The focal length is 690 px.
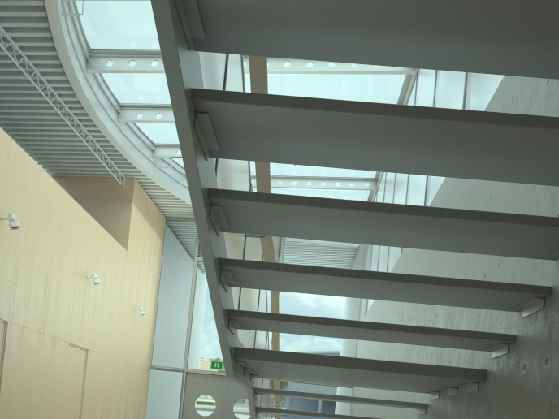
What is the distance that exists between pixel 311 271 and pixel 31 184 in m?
6.67

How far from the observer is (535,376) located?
3.13 m

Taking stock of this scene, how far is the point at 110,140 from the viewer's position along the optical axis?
38.8ft

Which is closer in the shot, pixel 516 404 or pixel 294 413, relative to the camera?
pixel 516 404

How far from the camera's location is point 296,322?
362 cm

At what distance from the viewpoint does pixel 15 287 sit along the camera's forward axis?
27.8 feet

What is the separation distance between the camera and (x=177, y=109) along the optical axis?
7.68 feet

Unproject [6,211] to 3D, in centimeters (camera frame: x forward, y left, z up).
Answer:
(830, 316, -4)

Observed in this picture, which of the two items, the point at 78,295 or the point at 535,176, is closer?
the point at 535,176

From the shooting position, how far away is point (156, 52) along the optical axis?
33.5ft

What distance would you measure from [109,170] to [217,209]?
10381mm

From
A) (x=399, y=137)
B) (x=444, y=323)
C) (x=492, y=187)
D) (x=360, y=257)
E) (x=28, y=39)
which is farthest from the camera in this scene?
(x=360, y=257)

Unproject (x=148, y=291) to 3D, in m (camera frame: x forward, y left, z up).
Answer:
(15.21, 2.88, -1.78)

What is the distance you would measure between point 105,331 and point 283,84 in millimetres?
5106

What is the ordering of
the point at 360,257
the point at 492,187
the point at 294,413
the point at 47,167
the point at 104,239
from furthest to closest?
the point at 360,257, the point at 47,167, the point at 104,239, the point at 294,413, the point at 492,187

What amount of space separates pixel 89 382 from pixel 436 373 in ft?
28.2

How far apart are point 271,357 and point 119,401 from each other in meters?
9.95

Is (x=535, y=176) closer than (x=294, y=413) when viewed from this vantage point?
Yes

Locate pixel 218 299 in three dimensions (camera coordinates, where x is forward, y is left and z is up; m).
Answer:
(3.35, 0.29, -0.43)

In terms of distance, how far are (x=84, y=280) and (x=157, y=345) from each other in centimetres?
527

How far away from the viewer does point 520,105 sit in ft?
13.8

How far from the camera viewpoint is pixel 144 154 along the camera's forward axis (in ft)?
43.1

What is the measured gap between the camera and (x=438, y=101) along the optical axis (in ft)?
25.5
